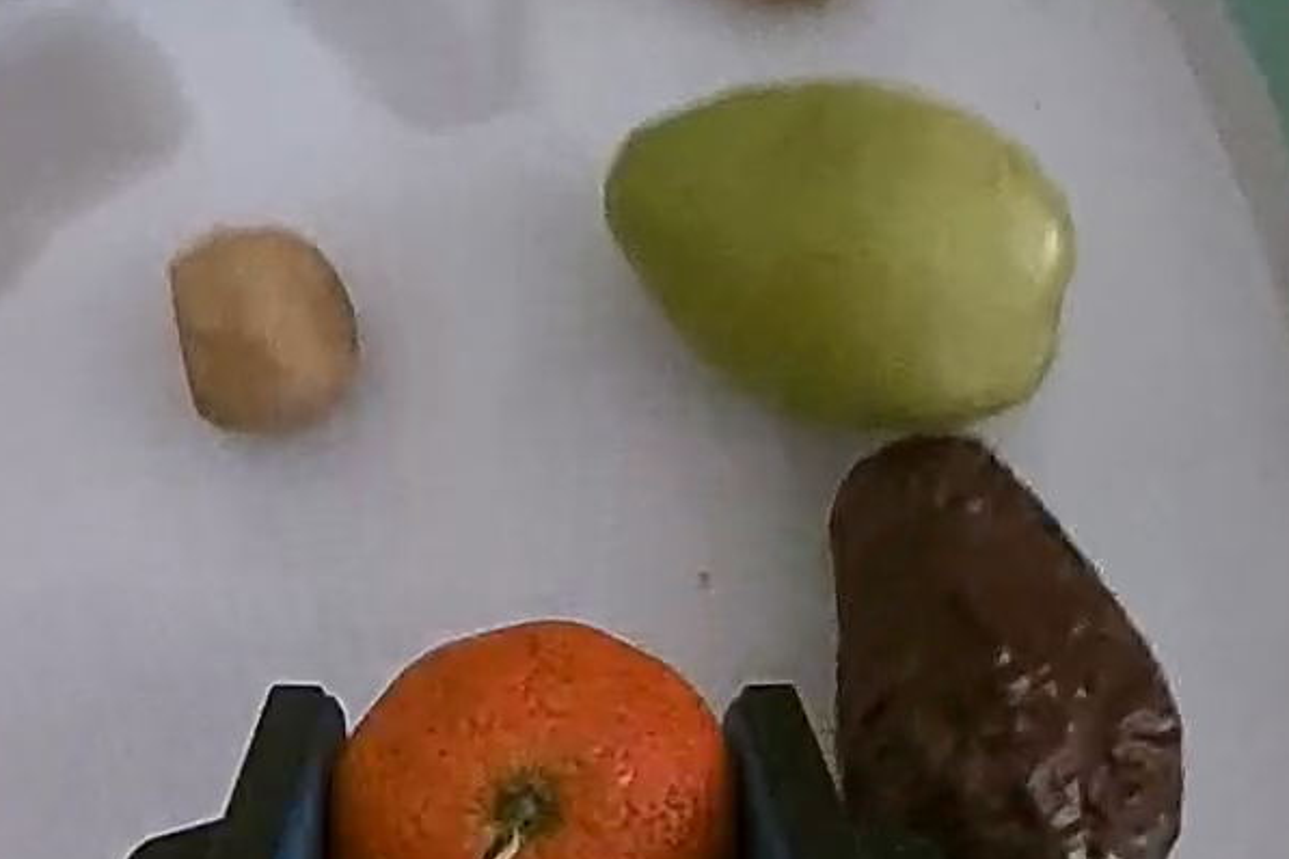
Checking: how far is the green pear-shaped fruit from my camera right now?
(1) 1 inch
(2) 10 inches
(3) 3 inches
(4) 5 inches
4
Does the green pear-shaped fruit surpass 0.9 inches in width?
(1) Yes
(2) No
1
